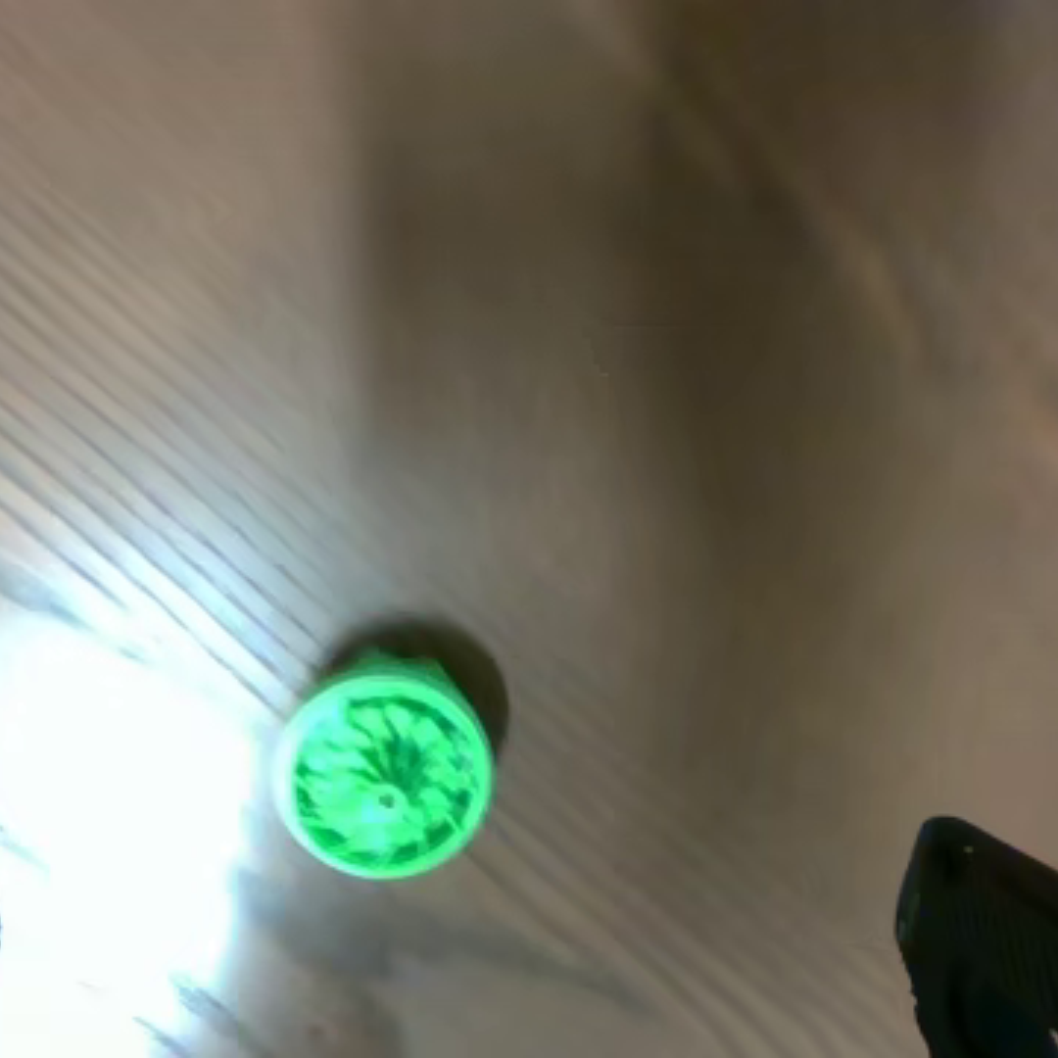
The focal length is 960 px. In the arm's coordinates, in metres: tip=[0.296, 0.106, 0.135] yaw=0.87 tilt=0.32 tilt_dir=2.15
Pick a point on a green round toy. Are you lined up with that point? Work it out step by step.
Green round toy: pixel (383, 753)
Going straight down, the gripper lands at: (376, 575)
Gap right in the image ≈ 0.000 m
Gap up in the image ≈ -0.038 m
Image right, in the arm's axes = (cos(yaw), sin(yaw)) = (cos(0.87), sin(0.87)) = (0.645, 0.764)
Image up, in the arm's axes = (-sin(yaw), cos(yaw)) = (-0.764, 0.645)
Move = gap right × image right + gap up × image up = 0.000 × (0.645, 0.764) + (-0.038) × (-0.764, 0.645) = (0.029, -0.025) m
New position = tip + move = (0.296, 0.106) + (0.029, -0.025) = (0.325, 0.081) m
Distance to move = √(0.029² + (-0.025)²) = 0.038 m
Lined up (within 0.02 m)? 0.038 ≥ 0.02, so no
